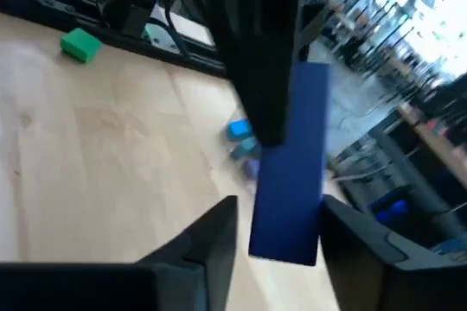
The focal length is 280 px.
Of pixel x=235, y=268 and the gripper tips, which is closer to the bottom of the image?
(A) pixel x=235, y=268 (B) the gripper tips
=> (A) pixel x=235, y=268
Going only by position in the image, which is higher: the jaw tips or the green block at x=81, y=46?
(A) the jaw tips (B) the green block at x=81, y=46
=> (B) the green block at x=81, y=46
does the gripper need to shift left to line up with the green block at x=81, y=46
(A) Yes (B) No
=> (A) Yes
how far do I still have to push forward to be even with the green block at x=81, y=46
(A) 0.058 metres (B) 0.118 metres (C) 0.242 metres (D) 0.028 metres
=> (C) 0.242 metres
